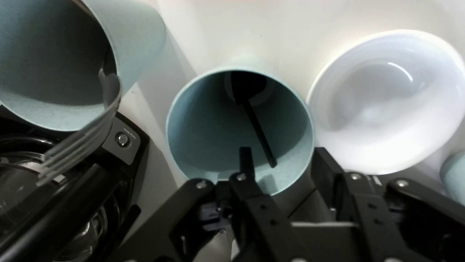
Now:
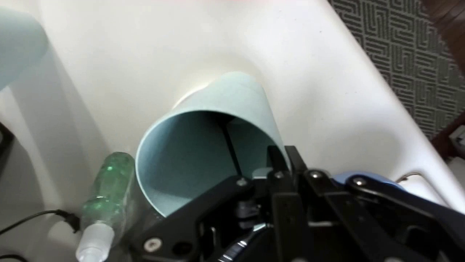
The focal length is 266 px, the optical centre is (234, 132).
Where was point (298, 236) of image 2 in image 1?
on the gripper
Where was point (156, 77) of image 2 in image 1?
[285, 42]
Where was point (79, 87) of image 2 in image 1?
[200, 72]
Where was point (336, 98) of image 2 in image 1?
out of view
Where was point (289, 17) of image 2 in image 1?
out of view
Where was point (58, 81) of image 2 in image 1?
[179, 70]
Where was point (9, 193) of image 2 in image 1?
[151, 191]
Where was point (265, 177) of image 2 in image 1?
on the gripper
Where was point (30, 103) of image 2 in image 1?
[157, 99]
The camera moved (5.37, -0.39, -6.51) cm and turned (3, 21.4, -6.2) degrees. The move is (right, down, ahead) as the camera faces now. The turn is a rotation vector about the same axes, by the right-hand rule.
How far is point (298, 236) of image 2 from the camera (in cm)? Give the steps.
Same point in image 1: it moves with the camera, so can't triangulate
Depth by eye ~ 8.0 cm
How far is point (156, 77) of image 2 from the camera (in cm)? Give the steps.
Same point in image 1: (285, 42)
Lens distortion: small
Corrected for the turn = (285, 42) rotated by (-3, -21.4, 6.2) degrees = (193, 58)
Disparity in x = 193 - 156 = 37 px
Pixels from centre = 193 - 234 = -41 px
Depth = (focal length * move right - pixels from centre * move ahead) / disparity = (266 * 5.37 - (-41) * (-6.51)) / 37 = (1428.42 - 266.91) / 37 = 1161.51 / 37 = 31.4 cm
